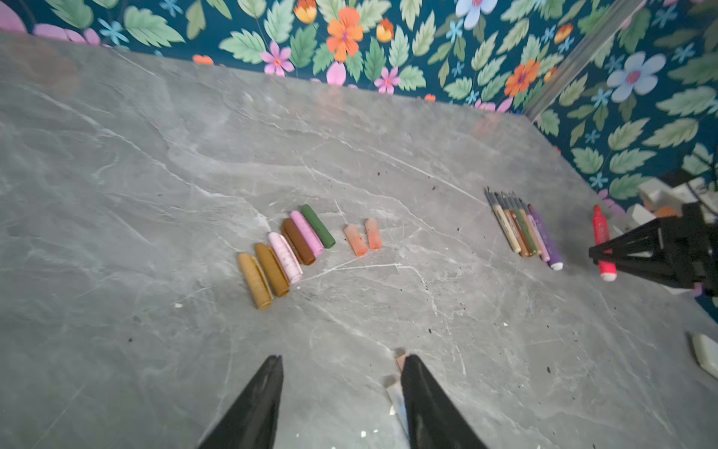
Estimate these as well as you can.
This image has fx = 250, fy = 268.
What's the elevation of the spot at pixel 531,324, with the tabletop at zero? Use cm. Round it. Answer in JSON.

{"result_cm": 0}

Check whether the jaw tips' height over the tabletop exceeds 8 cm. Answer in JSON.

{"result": true}

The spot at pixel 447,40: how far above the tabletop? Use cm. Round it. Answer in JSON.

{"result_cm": 10}

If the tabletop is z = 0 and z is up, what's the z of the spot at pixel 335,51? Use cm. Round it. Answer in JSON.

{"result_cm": 4}

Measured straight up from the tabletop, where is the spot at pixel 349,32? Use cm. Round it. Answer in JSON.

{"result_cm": 8}

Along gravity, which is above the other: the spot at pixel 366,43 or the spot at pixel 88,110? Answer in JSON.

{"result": "spot at pixel 366,43"}

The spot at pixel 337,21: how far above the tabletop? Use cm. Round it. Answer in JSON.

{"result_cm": 9}

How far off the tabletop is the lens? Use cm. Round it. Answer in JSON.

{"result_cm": 25}

